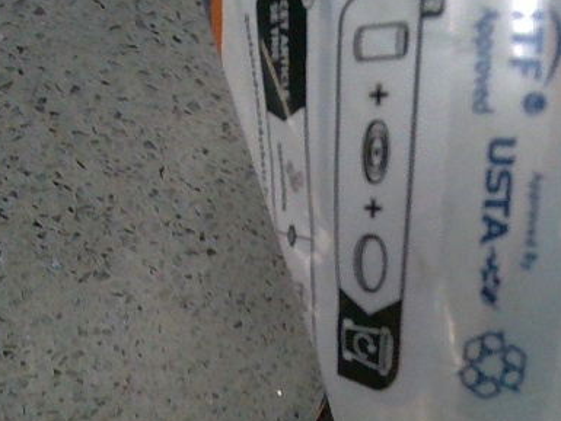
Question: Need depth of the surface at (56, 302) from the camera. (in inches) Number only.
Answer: 6.0

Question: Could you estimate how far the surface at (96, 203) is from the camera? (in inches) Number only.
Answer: 6.1

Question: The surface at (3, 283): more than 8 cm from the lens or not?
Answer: Yep

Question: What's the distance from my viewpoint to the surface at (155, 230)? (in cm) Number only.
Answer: 16.3

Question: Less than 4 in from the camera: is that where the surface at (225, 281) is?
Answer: Nope

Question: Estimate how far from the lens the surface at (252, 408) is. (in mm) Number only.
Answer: 188

